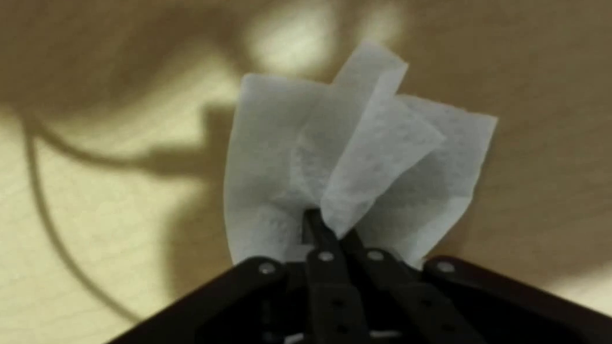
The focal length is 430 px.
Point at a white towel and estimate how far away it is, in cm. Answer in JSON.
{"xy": [273, 158], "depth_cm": 17.0}
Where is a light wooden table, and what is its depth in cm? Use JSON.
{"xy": [68, 222], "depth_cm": 20.1}
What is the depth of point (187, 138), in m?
0.17
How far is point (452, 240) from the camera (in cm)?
16.8
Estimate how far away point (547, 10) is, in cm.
13.3
